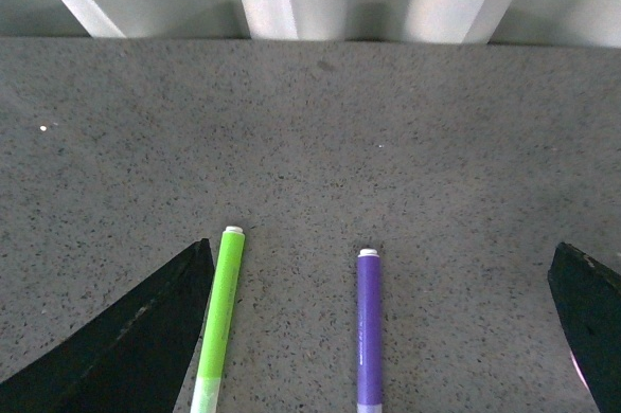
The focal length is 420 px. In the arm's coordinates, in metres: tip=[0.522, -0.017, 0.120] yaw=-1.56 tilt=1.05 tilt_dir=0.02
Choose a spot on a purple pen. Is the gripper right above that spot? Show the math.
Purple pen: at (368, 325)
Where the gripper would land: (346, 357)
Error right in the image ≈ 0.014 m
Error up in the image ≈ 0.018 m
Image right, in the arm's axes = (cos(yaw), sin(yaw)) = (cos(-1.56), sin(-1.56)) = (0.011, -1.000)
Image up, in the arm's axes = (-sin(yaw), cos(yaw)) = (1.000, 0.011)
Move = error right × image right + error up × image up = 0.014 × (0.011, -1.000) + 0.018 × (1.000, 0.011) = (0.018, -0.014) m
New position = tip + move = (0.522, -0.017) + (0.018, -0.014) = (0.540, -0.031) m
Length of the move = √(0.018² + (-0.014)²) = 0.023 m
Lined up (within 0.02 m)? 0.023 ≥ 0.02, so no
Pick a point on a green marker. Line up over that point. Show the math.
Green marker: at (219, 318)
Where the gripper would land: (346, 357)
Error right in the image ≈ -0.083 m
Error up in the image ≈ 0.020 m
Image right, in the arm's axes = (cos(yaw), sin(yaw)) = (cos(-1.56), sin(-1.56)) = (0.011, -1.000)
Image up, in the arm's axes = (-sin(yaw), cos(yaw)) = (1.000, 0.011)
Move = error right × image right + error up × image up = -0.083 × (0.011, -1.000) + 0.020 × (1.000, 0.011) = (0.019, 0.083) m
New position = tip + move = (0.522, -0.017) + (0.019, 0.083) = (0.541, 0.066) m
Length of the move = √(0.019² + 0.083²) = 0.085 m
Already lined up (within 0.02 m)? 0.085 ≥ 0.02, so no
